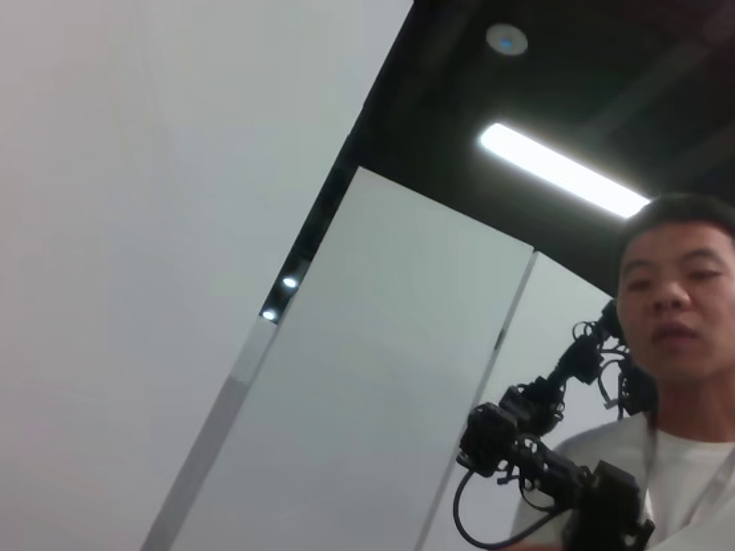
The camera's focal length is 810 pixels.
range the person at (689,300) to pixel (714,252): 0.06 metres.
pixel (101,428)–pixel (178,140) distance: 0.30 metres.
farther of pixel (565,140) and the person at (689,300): Pixel (565,140).
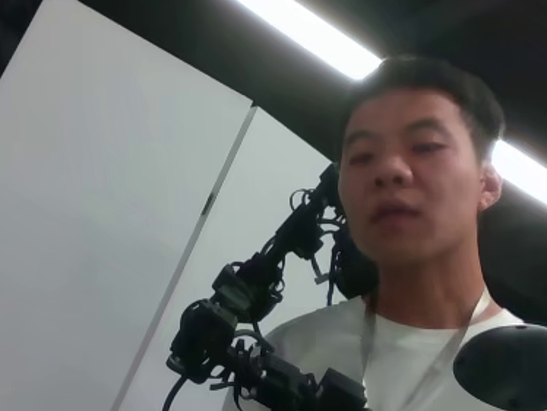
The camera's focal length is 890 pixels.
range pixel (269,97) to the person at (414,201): 4.07 metres.
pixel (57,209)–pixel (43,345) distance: 0.20 metres.
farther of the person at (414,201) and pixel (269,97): Pixel (269,97).
